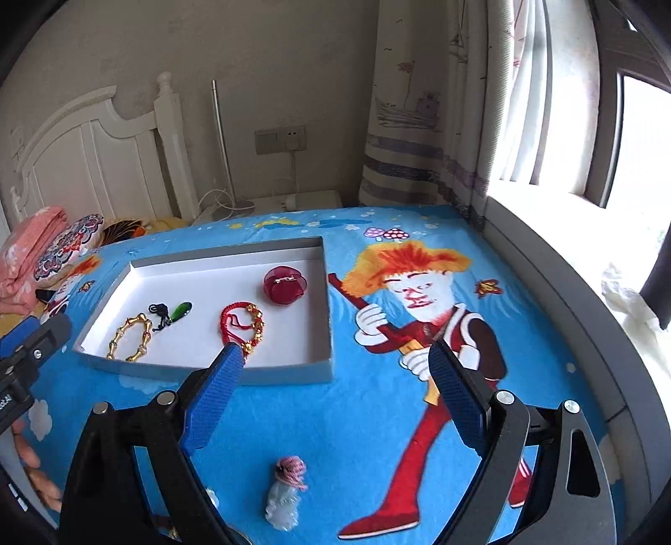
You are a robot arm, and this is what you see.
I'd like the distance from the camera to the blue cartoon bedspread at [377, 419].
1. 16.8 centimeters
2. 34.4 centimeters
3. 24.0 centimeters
1
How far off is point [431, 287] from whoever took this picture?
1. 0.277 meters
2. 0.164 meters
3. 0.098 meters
1
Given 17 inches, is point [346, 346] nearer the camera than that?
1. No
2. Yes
2
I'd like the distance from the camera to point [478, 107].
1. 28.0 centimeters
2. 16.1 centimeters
1
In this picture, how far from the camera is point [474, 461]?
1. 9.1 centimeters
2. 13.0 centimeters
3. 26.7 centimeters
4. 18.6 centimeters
2
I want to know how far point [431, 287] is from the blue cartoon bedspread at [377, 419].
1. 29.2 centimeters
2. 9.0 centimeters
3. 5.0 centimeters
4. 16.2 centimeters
4
